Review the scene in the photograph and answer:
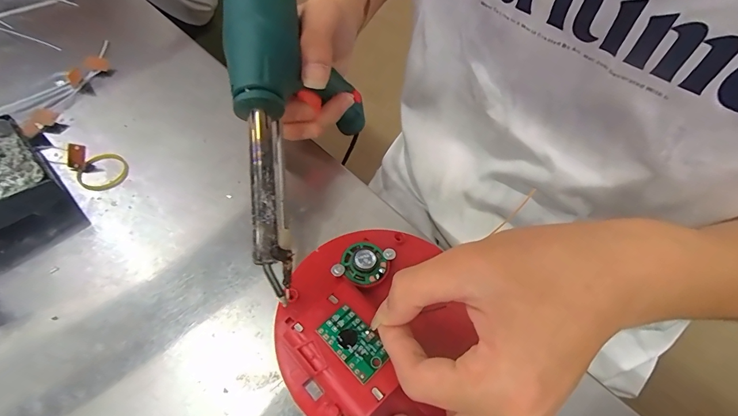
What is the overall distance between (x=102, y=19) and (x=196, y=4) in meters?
0.38

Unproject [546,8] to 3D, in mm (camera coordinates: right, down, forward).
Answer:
(105, -118, 225)

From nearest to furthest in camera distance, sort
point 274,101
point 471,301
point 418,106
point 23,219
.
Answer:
point 471,301
point 274,101
point 23,219
point 418,106

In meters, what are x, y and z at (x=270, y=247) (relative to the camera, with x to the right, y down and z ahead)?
(-0.049, 0.019, 0.188)

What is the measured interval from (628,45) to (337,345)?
0.725 ft

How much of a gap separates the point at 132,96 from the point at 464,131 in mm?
289

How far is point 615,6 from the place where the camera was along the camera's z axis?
0.20 metres

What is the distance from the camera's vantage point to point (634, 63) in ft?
0.68

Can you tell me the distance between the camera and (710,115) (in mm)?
199

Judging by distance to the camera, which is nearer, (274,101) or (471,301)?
(471,301)

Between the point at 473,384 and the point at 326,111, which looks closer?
the point at 473,384

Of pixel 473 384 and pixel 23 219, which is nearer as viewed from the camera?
pixel 473 384

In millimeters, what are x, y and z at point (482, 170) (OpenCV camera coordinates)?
(103, -34, 346)

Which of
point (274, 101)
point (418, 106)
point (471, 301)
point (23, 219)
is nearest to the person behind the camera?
point (471, 301)

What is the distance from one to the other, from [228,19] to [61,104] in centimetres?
18.5

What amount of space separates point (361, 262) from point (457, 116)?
196 mm

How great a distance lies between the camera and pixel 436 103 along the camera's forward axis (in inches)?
14.57

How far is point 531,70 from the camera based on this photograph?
0.865 feet

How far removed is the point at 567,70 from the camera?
0.24m

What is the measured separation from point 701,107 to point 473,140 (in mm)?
172

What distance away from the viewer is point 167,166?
0.910 ft

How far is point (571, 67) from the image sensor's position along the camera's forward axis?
0.784 feet

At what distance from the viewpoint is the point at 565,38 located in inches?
8.99
